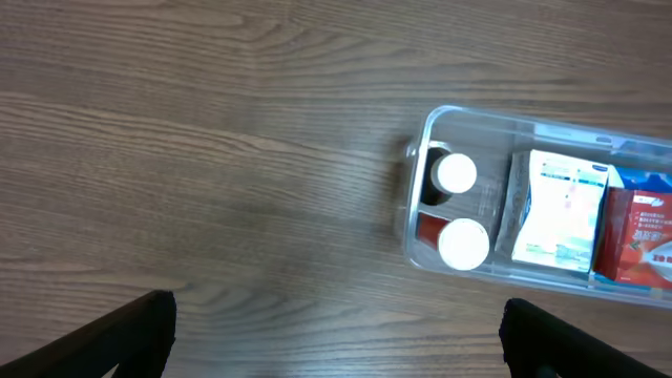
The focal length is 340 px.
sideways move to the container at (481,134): right 15.7 centimeters
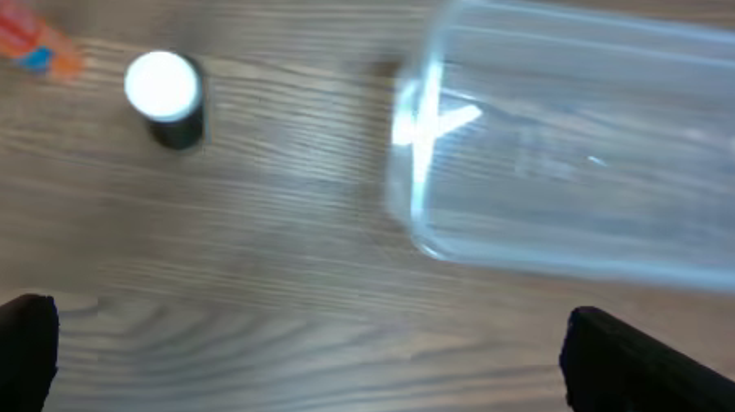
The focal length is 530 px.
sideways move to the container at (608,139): right 21.2 centimeters
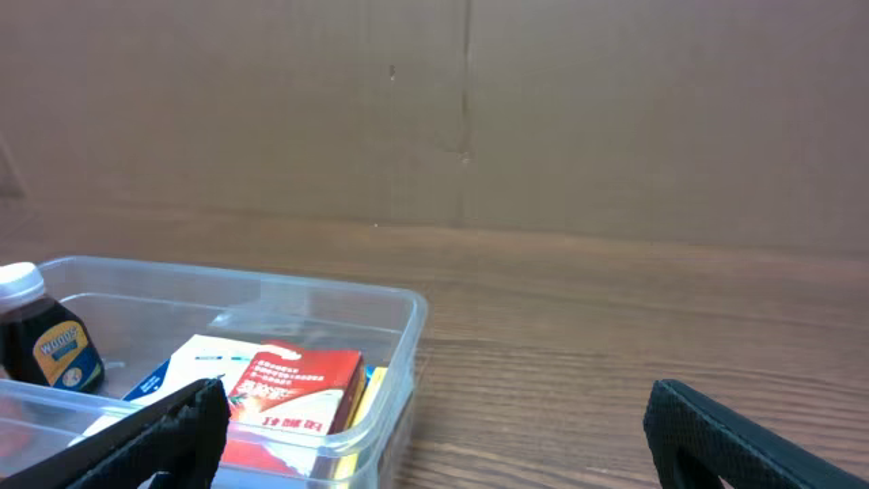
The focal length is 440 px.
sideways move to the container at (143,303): left 23.9 centimeters
